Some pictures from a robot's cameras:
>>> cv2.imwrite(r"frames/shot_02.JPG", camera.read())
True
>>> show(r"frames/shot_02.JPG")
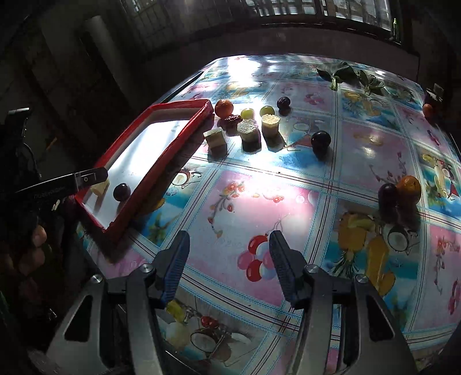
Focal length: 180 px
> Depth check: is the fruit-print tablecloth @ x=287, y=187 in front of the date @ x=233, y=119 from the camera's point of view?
yes
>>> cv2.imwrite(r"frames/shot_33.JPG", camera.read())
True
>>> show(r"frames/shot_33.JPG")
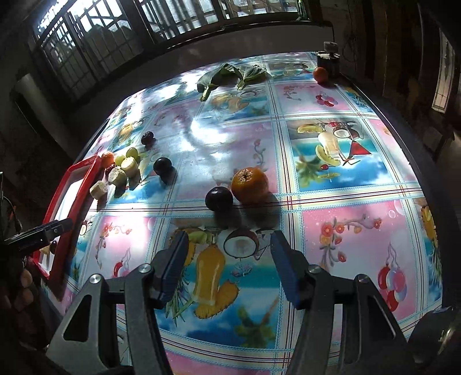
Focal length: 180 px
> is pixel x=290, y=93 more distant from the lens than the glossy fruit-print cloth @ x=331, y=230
yes
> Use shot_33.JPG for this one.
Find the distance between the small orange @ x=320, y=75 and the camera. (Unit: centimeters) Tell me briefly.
About 28.2 centimeters from the camera.
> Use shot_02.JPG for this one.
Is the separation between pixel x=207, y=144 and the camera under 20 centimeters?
no
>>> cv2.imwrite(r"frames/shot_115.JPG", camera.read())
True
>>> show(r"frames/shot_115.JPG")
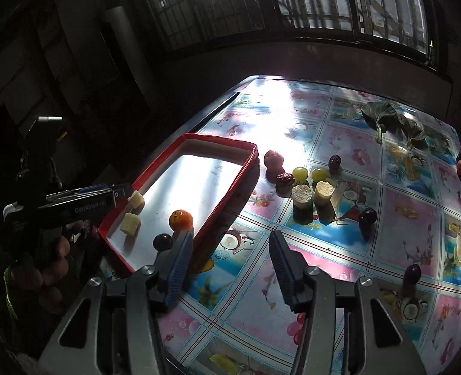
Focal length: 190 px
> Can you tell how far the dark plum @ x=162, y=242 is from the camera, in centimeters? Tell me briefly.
25.0 centimeters.
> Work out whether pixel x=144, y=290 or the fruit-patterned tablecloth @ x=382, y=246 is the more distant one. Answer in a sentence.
My answer is the fruit-patterned tablecloth @ x=382, y=246.
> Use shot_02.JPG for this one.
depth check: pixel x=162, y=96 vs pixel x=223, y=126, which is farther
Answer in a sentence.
It would be pixel x=162, y=96.
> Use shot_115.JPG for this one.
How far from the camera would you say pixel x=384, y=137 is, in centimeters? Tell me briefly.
Around 30.6 centimeters.
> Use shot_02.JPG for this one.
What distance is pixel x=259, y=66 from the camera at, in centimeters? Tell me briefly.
45.0 centimeters, roughly.
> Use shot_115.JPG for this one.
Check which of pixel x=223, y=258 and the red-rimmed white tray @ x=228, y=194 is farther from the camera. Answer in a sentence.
The red-rimmed white tray @ x=228, y=194, it's more distant.
